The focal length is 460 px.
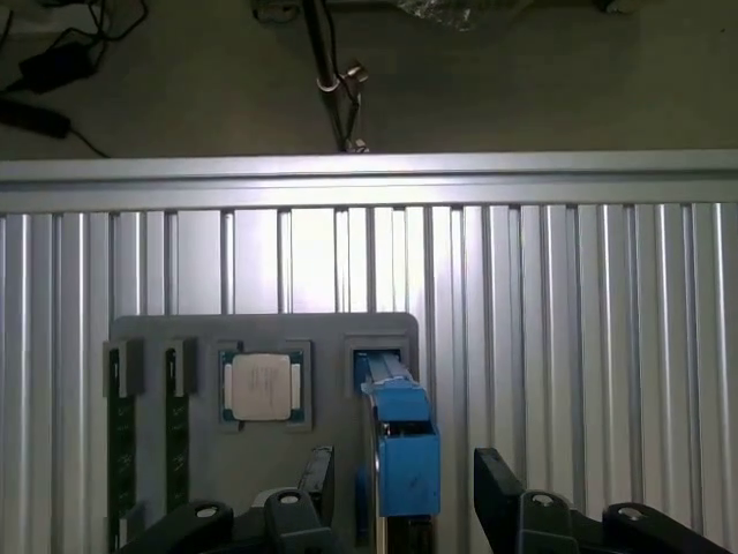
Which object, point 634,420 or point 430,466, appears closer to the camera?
point 430,466

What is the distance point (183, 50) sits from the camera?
1.175 m

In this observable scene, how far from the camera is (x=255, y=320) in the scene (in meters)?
0.300

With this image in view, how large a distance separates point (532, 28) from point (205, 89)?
0.867 m

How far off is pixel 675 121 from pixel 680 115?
0.073 feet

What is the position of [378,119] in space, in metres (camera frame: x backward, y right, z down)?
(-1.154, 0.027, -0.415)

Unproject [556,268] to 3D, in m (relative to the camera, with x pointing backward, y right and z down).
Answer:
(-0.312, 0.130, -0.010)

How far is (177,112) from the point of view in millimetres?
1165

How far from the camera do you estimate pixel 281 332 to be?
0.982ft

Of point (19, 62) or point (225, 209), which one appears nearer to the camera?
point (225, 209)

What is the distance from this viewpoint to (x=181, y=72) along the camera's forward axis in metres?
1.171

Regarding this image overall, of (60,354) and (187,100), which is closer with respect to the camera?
(60,354)

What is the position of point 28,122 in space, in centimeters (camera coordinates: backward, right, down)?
(-116.0, -87.9, -41.2)

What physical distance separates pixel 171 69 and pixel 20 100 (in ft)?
1.305

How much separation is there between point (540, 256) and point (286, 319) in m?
0.178

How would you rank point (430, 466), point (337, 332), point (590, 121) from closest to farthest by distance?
point (430, 466) → point (337, 332) → point (590, 121)

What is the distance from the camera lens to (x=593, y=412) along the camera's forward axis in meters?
0.307

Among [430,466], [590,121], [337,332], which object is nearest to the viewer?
[430,466]

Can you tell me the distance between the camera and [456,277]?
1.021 feet

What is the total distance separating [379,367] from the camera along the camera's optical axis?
0.735ft

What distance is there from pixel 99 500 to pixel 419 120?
106.5 centimetres

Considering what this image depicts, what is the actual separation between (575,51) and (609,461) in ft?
3.928

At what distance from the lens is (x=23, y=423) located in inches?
12.03
